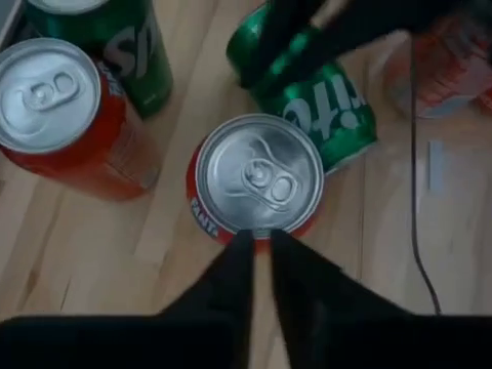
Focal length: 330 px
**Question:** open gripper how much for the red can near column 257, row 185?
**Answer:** Around 5.8 centimeters, I'd say.

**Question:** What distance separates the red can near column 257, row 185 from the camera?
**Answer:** 13.9 centimeters from the camera.

